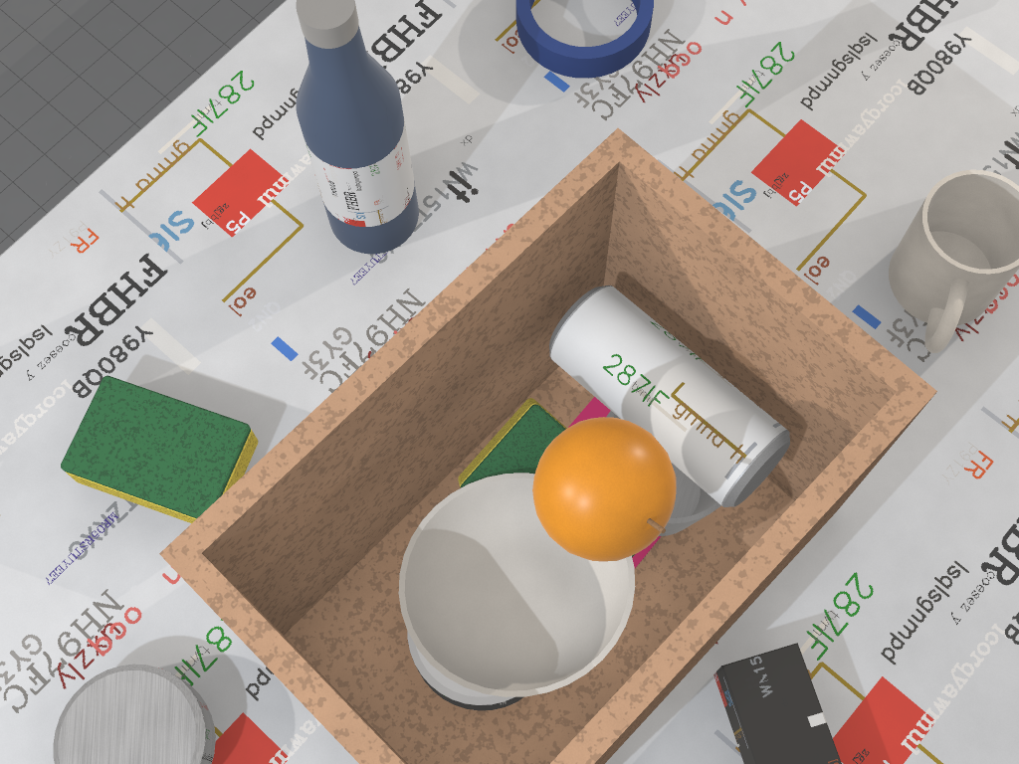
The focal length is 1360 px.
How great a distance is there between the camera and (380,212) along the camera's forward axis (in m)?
0.846

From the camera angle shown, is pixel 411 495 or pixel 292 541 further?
pixel 411 495

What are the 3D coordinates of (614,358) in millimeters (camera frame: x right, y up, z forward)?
(56, 12, 726)

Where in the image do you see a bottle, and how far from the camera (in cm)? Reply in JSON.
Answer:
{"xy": [354, 131], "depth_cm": 76.0}

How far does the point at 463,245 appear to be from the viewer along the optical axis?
35.40 inches

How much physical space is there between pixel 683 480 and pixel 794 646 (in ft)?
0.399

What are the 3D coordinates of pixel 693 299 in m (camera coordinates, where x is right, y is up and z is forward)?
(0.098, 0.044, 0.727)

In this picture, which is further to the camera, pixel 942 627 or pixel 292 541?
pixel 942 627

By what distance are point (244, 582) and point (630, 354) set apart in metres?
0.232

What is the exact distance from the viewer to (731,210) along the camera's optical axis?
905mm

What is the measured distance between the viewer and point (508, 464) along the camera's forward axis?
705 millimetres

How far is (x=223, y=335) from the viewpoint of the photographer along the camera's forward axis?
0.879 metres

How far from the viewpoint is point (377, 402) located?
0.646 metres

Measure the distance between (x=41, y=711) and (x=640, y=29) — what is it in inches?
22.80

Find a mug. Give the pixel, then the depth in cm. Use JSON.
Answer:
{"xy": [968, 236], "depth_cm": 88.8}

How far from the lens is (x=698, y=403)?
0.711m

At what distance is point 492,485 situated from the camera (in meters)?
0.701

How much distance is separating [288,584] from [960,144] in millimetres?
534
